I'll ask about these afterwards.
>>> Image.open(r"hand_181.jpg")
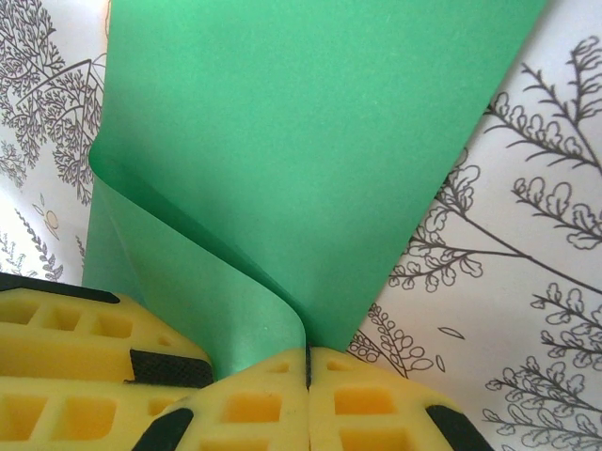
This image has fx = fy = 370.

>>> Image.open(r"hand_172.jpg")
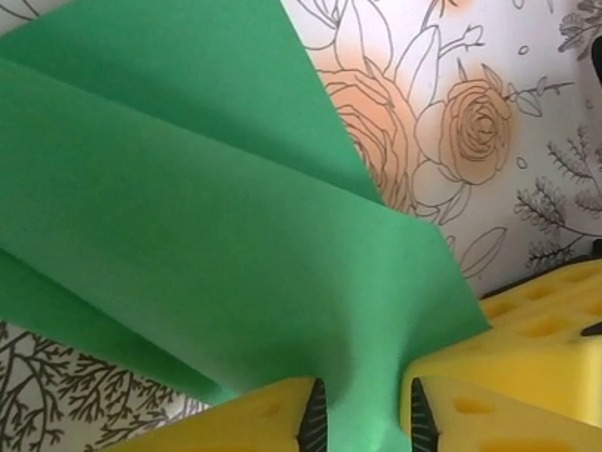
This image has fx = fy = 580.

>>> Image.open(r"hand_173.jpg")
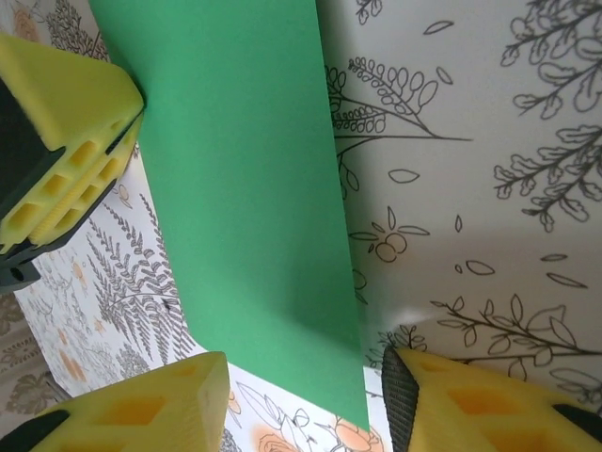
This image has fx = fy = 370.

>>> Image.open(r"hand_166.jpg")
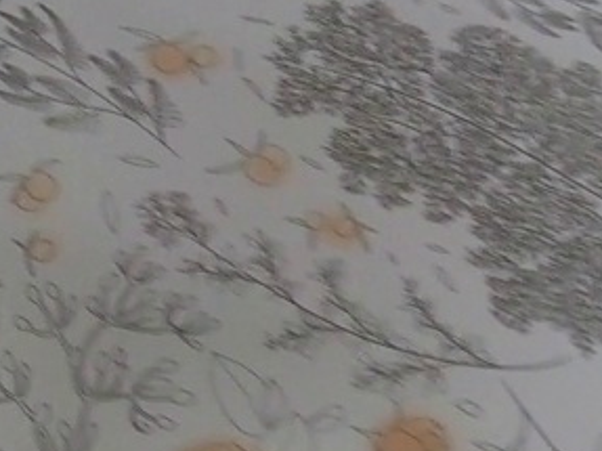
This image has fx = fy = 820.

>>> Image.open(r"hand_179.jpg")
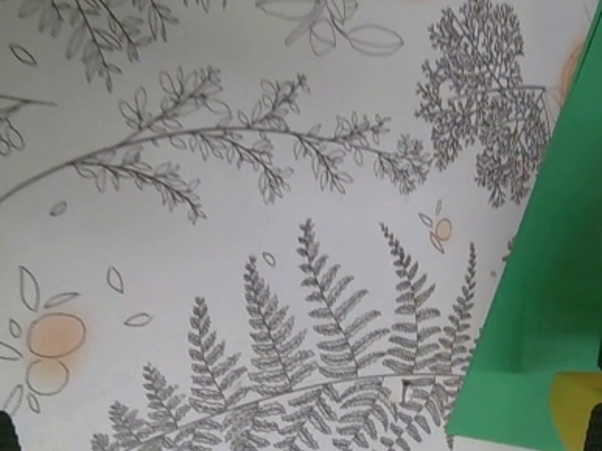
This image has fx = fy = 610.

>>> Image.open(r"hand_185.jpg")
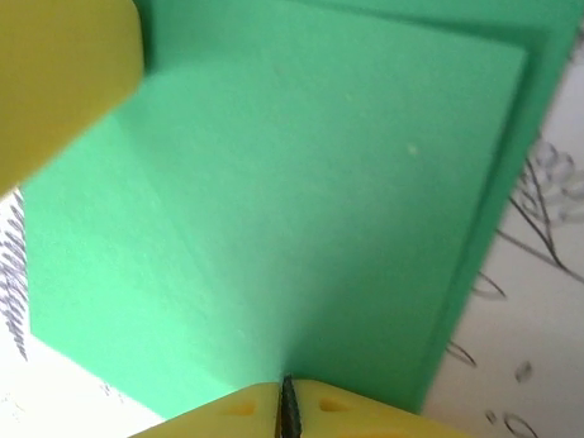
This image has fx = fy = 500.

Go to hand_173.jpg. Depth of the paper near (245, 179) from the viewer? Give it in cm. 10.3
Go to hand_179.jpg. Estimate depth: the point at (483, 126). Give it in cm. 20.7
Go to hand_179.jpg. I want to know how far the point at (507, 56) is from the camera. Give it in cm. 20.8
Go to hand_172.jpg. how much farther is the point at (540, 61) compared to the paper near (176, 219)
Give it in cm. 6.6
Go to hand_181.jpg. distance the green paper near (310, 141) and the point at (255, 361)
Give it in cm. 6.1
